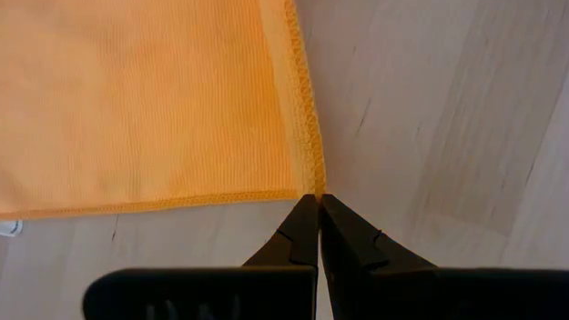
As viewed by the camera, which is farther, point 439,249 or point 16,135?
point 16,135

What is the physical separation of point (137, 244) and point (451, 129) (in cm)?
19.4

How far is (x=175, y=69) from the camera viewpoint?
17.0 centimetres

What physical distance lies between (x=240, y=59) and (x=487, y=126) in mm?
135

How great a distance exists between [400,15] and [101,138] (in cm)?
18.7

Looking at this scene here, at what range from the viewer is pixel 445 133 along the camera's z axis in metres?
0.153

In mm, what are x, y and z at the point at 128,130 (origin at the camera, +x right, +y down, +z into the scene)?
(-93, -18, 176)

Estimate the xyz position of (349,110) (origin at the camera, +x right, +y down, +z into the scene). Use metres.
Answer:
(0.036, -0.027, 0.161)

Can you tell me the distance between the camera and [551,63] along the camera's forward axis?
0.144m

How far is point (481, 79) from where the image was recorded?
0.149 m

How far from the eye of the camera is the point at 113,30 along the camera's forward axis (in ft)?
0.577

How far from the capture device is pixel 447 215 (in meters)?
0.153

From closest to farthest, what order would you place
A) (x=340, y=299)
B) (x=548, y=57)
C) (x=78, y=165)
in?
(x=340, y=299) < (x=548, y=57) < (x=78, y=165)

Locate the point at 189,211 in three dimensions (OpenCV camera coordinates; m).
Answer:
(-0.056, 0.031, 0.176)

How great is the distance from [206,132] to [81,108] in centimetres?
8.4

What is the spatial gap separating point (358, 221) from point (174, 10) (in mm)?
159

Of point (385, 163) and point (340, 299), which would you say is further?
point (385, 163)

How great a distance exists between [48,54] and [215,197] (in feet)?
0.459

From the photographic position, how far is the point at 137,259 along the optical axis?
18.2 centimetres

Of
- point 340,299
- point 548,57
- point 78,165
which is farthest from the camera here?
point 78,165

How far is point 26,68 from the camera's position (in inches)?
7.39

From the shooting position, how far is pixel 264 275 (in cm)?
3.5
